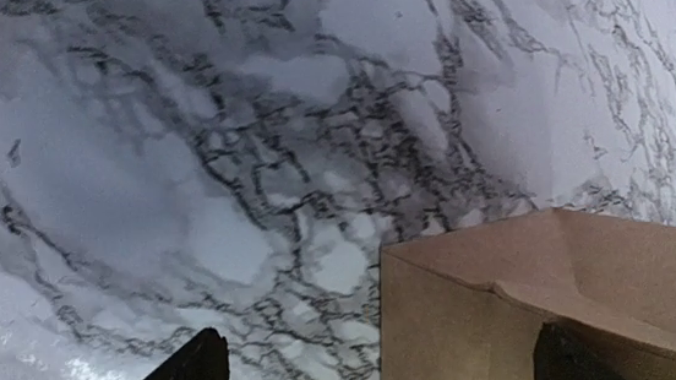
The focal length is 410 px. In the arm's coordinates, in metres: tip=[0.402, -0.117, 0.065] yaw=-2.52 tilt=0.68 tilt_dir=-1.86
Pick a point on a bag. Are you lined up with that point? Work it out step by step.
Bag: pixel (650, 303)
Spot straight below the gripper: (294, 279)
Offset right in the image ≈ 0.068 m
Offset up in the image ≈ 0.003 m
Image right, in the arm's axes = (cos(yaw), sin(yaw)) = (cos(-2.52), sin(-2.52)) = (-0.813, -0.582)
Image up, in the arm's axes = (-sin(yaw), cos(yaw)) = (0.582, -0.813)
Move = offset right × image right + offset up × image up = 0.068 × (-0.813, -0.582) + 0.003 × (0.582, -0.813) = (-0.054, -0.042) m
New position = tip + move = (0.402, -0.117) + (-0.054, -0.042) = (0.348, -0.159) m
Distance to move = √((-0.054)² + (-0.042)²) = 0.068 m
Lined up (within 0.02 m)? 0.068 ≥ 0.02, so no
